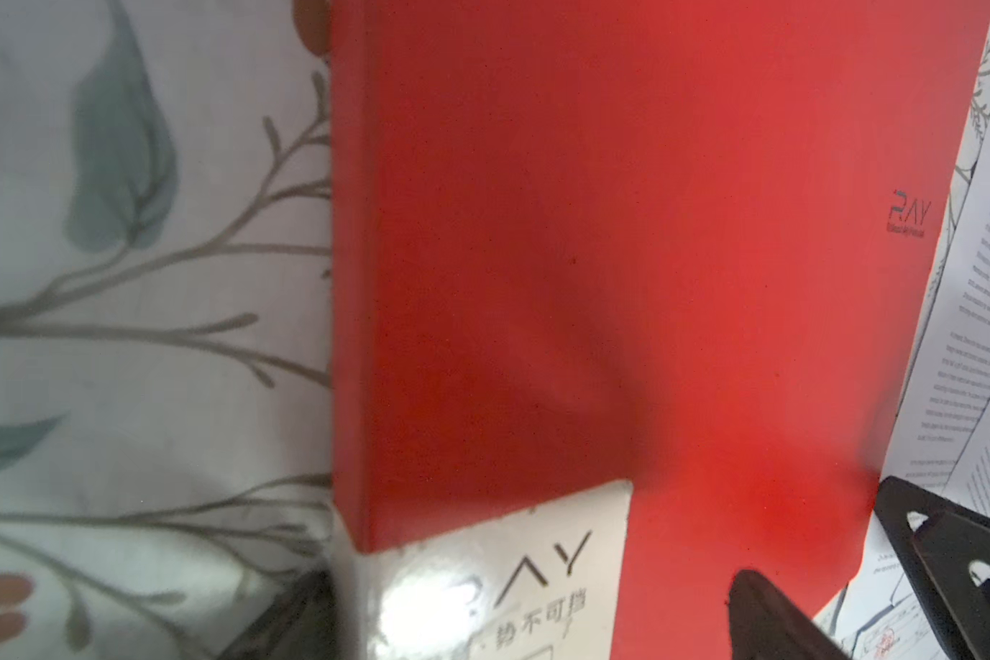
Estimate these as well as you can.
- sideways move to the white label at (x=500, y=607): Left: 0.006 m.
